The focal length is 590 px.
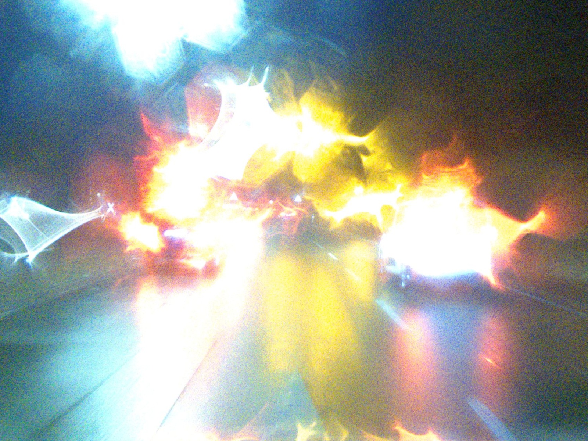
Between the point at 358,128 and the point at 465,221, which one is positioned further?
the point at 358,128

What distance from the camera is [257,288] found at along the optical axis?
40.1ft

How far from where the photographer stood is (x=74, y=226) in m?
47.9

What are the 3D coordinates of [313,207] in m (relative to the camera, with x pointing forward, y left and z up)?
(77.44, -2.59, 1.65)

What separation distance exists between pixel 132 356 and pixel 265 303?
3.80 meters

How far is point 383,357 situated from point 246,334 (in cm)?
193

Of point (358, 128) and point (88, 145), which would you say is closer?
point (88, 145)

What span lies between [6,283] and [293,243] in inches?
2582

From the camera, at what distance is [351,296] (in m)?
11.1

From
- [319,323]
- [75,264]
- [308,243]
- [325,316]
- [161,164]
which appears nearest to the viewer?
[319,323]

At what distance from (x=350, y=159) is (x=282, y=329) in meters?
56.1

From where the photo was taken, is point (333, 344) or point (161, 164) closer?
point (333, 344)

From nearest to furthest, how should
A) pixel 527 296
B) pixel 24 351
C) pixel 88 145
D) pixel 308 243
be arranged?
pixel 24 351
pixel 527 296
pixel 88 145
pixel 308 243

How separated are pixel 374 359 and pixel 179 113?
24488 mm

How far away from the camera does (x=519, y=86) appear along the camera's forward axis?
69.4 feet

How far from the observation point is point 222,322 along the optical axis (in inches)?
336

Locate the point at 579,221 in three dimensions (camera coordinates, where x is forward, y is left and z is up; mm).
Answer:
(12543, -6173, -18)

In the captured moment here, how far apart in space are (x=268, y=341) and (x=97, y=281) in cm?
736

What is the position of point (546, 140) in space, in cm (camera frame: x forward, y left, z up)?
(2328, -1009, 305)

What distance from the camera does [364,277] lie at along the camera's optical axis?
14283mm

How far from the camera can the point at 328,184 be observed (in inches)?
3042

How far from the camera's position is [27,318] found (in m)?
8.89

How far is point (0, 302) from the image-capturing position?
982cm
